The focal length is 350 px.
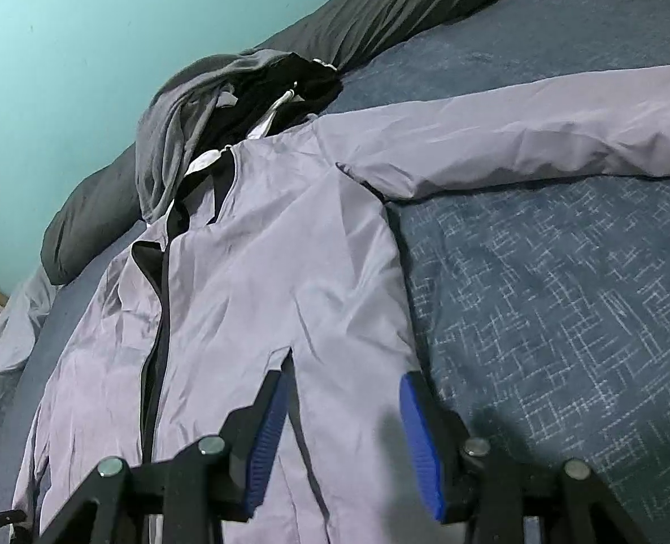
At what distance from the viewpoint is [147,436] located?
24.3cm

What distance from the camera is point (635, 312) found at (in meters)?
0.12

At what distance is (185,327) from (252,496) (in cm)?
28.2

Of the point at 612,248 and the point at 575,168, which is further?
the point at 575,168

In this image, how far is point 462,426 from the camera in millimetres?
83

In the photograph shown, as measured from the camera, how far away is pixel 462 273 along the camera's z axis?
20.0 centimetres

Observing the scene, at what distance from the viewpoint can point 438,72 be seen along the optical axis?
0.47m

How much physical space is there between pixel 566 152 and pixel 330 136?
0.933 ft

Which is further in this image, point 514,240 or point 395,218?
point 395,218

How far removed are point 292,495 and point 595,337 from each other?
6.90 inches

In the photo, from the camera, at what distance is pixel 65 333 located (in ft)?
2.34

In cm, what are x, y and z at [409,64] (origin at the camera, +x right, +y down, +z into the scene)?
(14.2, -40.5, 57.3)

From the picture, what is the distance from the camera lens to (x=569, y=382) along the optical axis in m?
0.12

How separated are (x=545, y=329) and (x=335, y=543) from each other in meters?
0.15

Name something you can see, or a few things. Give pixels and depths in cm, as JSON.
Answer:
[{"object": "dark blue bed", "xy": [597, 333], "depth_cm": 12.8}, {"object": "light grey jacket", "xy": [260, 288], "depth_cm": 27.1}]

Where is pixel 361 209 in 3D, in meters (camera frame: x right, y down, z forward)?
(0.020, -0.047, 0.258)

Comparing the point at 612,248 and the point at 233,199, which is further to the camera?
the point at 233,199

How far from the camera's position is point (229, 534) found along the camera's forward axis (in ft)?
0.52
